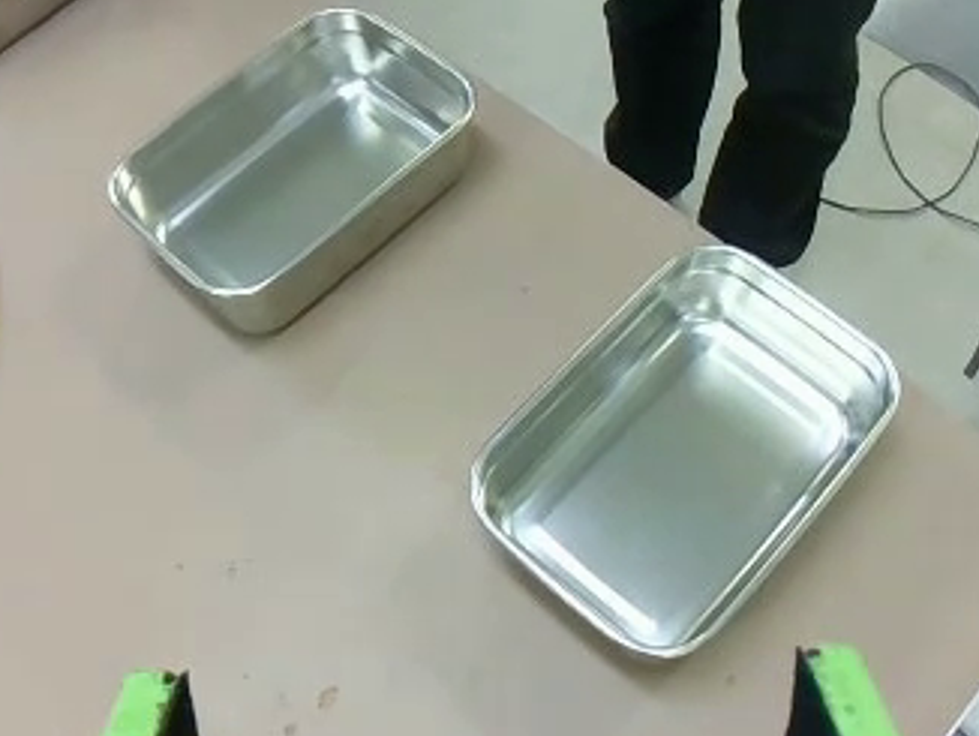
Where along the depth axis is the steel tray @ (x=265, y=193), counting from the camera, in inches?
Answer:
around 24.4 inches
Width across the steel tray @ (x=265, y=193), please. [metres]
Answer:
around 0.190 metres
